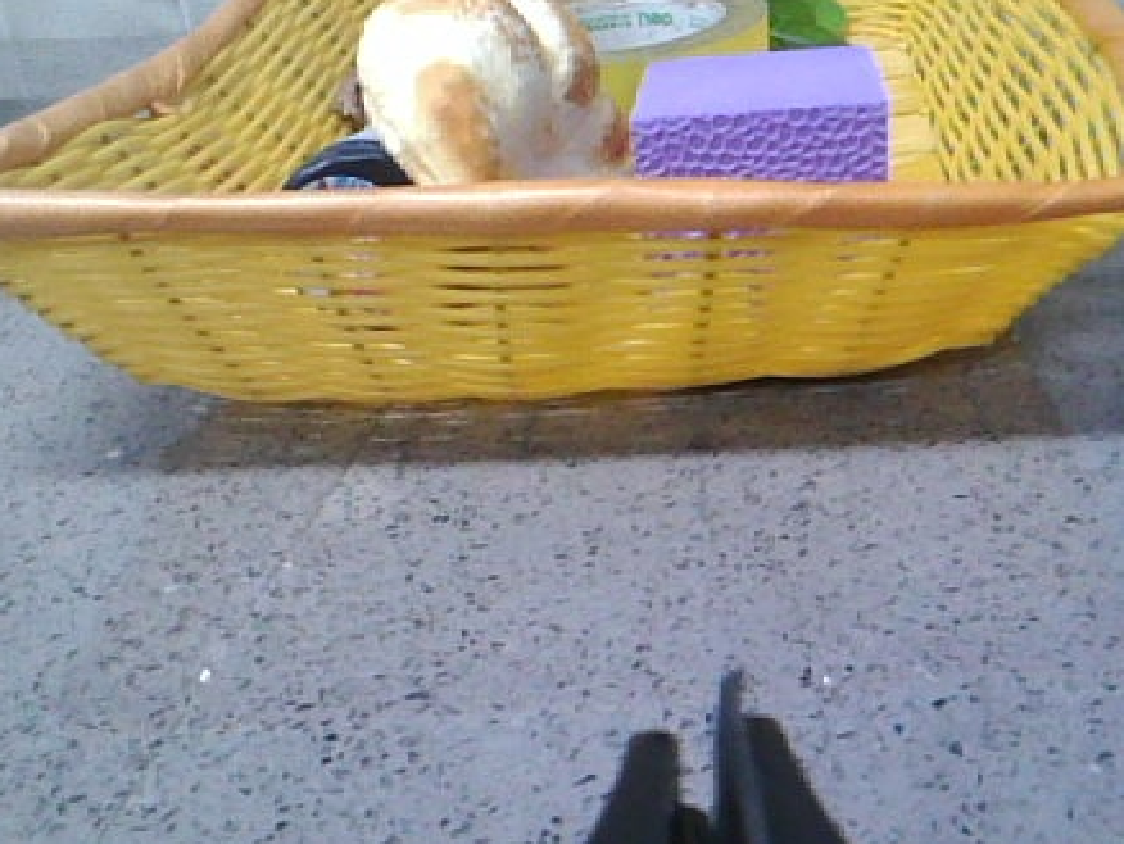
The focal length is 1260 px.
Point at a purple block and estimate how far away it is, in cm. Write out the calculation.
Position in the image: (763, 116)
Opposite edges: (635, 114), (891, 114)
Size in the image = 891 − 635 = 256 px
Physical size ≈ 5.9 cm
Depth = focal length × physical size ÷ size in the image = 1260 × 5.9 ÷ 256 = 29.0 cm
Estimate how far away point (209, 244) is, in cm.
26.3
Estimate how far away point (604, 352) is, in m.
0.30
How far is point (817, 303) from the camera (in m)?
0.28
